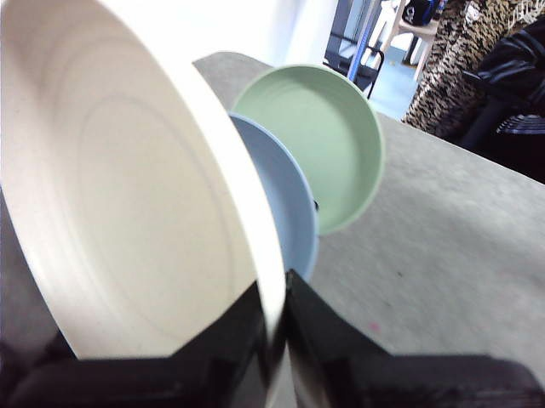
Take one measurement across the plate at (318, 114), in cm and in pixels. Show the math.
Real span ≈ 18.9 cm
Edges: (274, 68), (369, 202)
Apparent span = √((369 − 274)² + (202 − 68)²) = 164 px
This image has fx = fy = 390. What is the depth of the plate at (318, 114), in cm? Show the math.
Distance from the camera = focal length × real span ÷ apparent span = 390 × 18.9 ÷ 164 = 44.9 cm
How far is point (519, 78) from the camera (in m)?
1.111
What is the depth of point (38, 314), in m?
0.366
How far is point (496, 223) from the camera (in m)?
0.590
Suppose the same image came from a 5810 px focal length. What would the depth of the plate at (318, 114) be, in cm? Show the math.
Distance from the camera = focal length × real span ÷ apparent span = 5810 × 18.9 ÷ 164 = 669.6 cm
